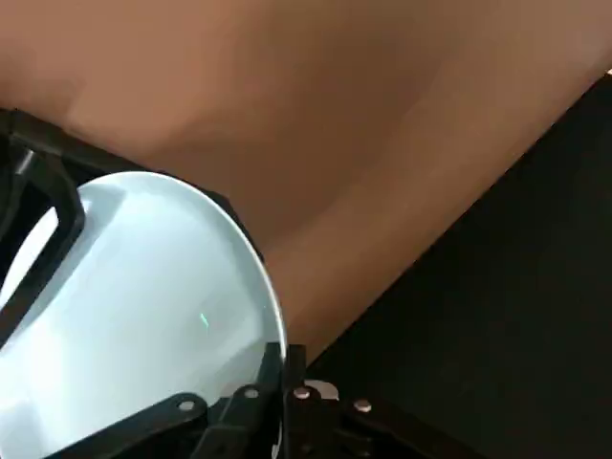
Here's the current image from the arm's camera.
Distance from camera: which is greater, the point at column 336, row 183 or the point at column 574, row 63? The point at column 574, row 63
Estimate how far from the lens the point at column 113, row 207 is. 173 mm
Which one is more in the foreground, the point at column 539, row 255 or the point at column 353, row 58? The point at column 353, row 58
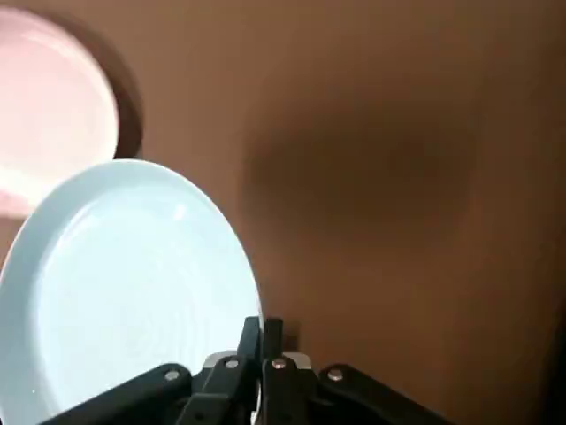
Distance from camera: which is greater, the point at column 184, row 238 or the point at column 481, row 190? The point at column 481, row 190
Estimate how far from the lens the point at column 419, row 328 is. 414 mm
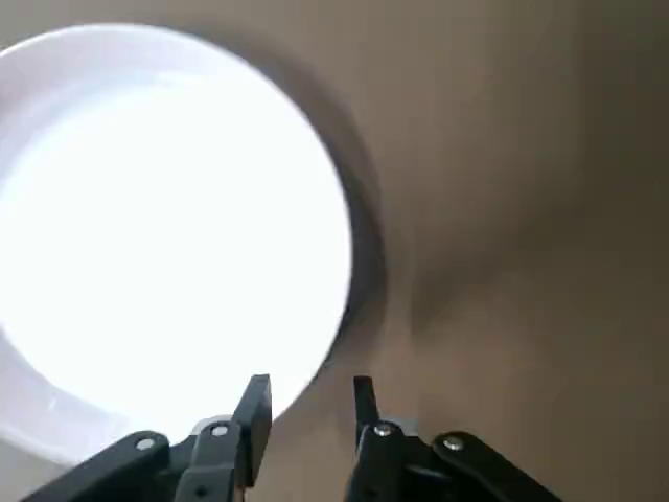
Estimate how far from the lens the point at column 456, row 33 is. 185 mm
